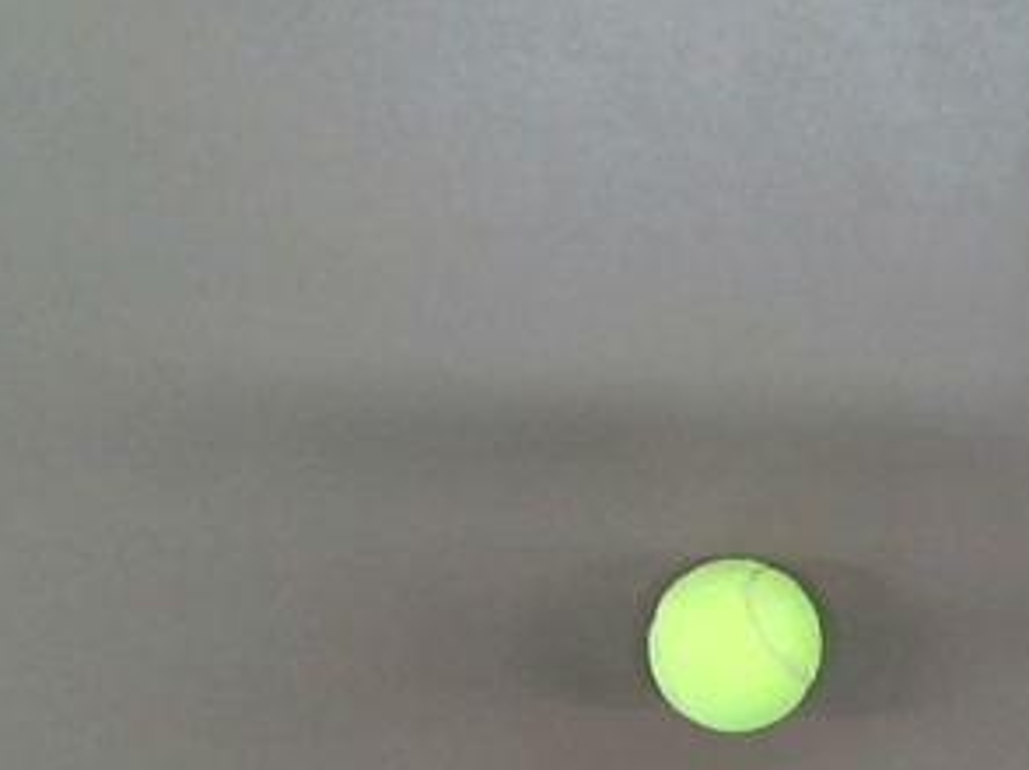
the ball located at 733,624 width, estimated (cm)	6
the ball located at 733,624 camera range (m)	0.47
